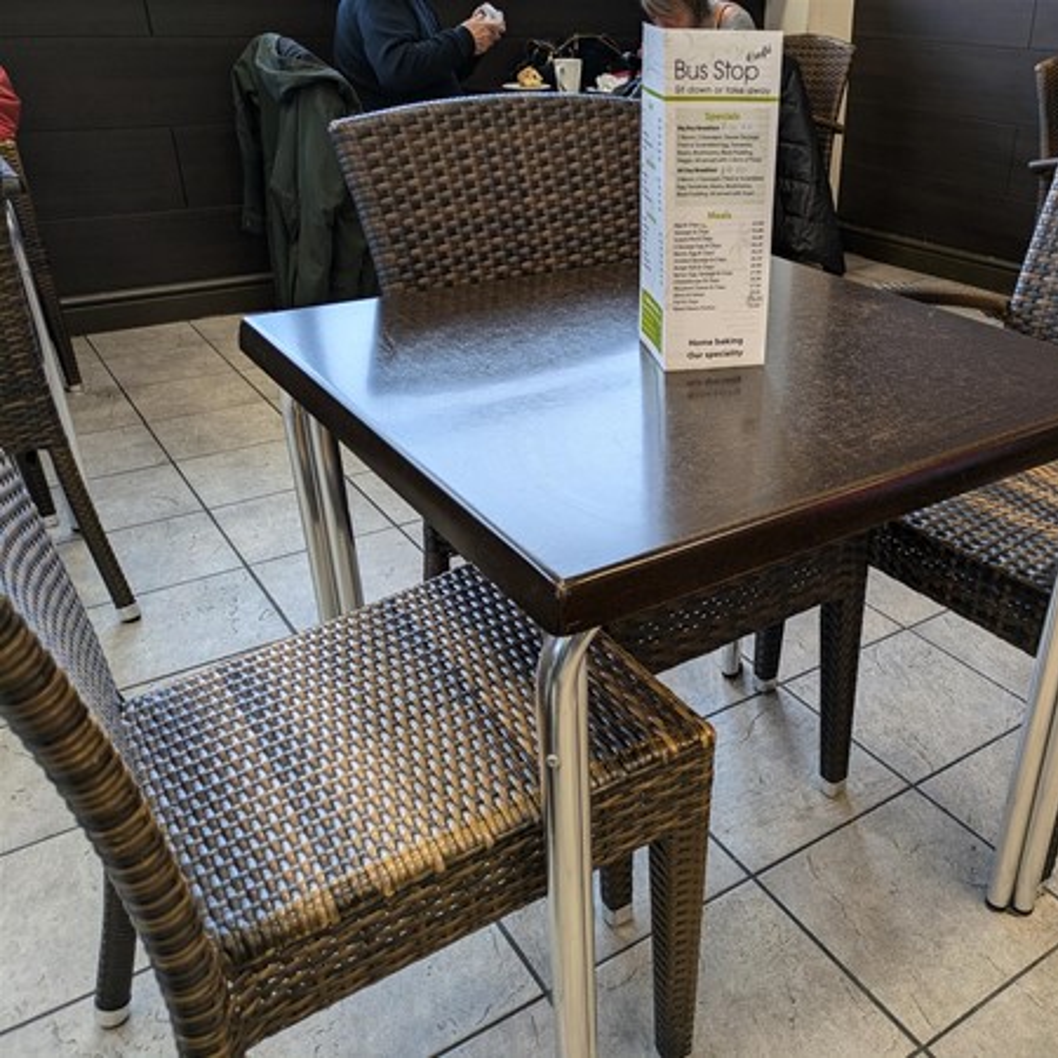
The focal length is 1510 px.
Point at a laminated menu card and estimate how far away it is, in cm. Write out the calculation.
Pixel: (708, 193)
Opposite edges: (704, 365), (711, 31)
Apparent size = sqrt((711 - 704)**2 + (365 - 31)**2) = 334 px
True size ~ 29.7 cm
Distance from the camera = focal length * true size / apparent size = 1510 * 29.7 / 334 = 134.3 cm
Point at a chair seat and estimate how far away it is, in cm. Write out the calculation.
Pixel: (393, 774)
Opposite edges: (158, 812), (708, 727)
Apparent size = sqrt((708 - 158)**2 + (812 - 727)**2) = 557 px
True size ~ 48.7 cm
Distance from the camera = focal length * true size / apparent size = 1510 * 48.7 / 557 = 132.0 cm
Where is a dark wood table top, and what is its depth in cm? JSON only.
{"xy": [678, 445], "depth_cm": 127.3}
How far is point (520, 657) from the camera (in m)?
1.447
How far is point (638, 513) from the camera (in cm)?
116.4
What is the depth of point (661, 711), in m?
1.367
